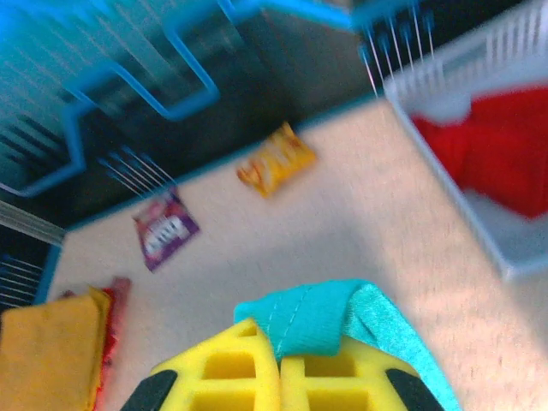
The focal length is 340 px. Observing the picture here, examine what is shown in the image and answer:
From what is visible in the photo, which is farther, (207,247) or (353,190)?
(207,247)

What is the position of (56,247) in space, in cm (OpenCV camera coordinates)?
(-63.0, 11.0, 95.8)

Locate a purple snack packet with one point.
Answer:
(163, 229)

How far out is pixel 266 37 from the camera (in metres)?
0.552

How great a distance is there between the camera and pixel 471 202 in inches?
18.17

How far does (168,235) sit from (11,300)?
484 mm

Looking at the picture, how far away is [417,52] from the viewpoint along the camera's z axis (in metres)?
0.591

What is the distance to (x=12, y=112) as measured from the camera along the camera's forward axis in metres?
0.635

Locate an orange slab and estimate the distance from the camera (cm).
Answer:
(43, 351), 61.7 cm

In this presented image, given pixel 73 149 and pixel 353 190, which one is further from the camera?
pixel 73 149

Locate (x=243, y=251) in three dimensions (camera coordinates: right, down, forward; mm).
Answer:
(-57, 77, 608)

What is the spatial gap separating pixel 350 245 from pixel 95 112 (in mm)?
543

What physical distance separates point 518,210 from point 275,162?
0.380 m

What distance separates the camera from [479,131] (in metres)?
0.416

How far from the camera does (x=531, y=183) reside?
38.5 cm

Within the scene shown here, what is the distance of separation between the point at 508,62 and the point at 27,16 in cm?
74.2

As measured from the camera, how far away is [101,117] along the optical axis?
2.163ft

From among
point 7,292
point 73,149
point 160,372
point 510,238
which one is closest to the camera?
point 160,372

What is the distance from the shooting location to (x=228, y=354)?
0.071 m
